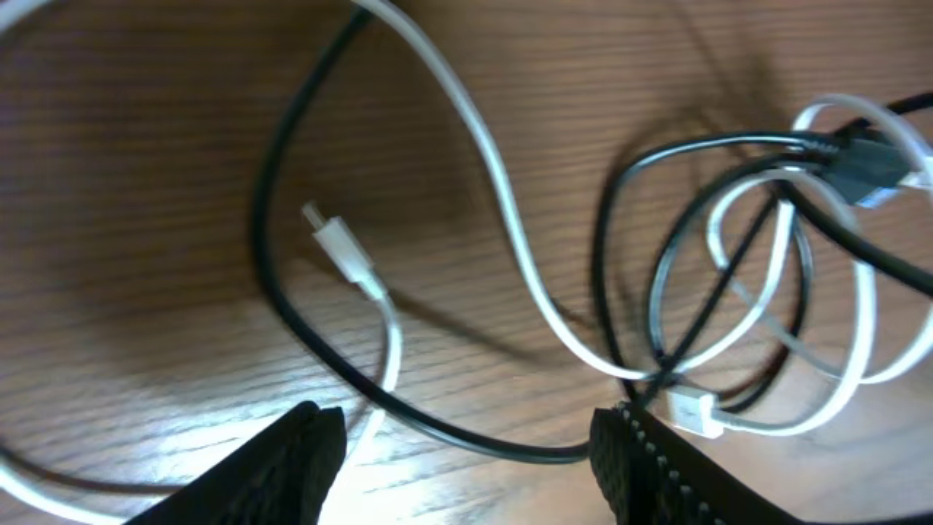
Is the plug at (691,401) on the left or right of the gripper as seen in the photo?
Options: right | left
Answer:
right
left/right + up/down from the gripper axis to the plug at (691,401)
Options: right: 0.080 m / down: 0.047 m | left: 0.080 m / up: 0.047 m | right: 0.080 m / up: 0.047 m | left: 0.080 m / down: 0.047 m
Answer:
right: 0.080 m / down: 0.047 m
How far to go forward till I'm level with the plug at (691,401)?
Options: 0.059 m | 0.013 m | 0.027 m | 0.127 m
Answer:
0.059 m
